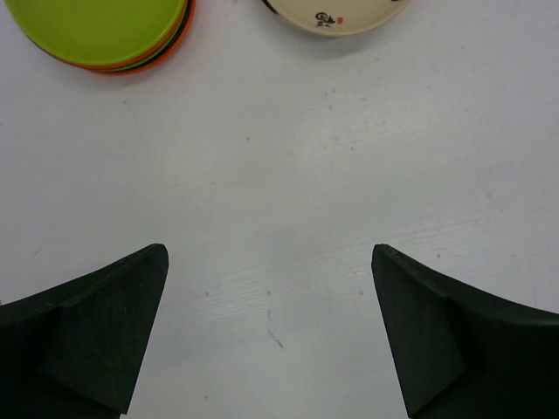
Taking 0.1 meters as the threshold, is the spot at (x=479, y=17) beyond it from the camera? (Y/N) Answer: Y
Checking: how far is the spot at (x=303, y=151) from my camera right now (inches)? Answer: roughly 13.1 inches
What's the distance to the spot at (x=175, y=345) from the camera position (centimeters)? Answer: roughly 34.7 centimeters
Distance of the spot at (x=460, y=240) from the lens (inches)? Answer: roughly 13.4 inches
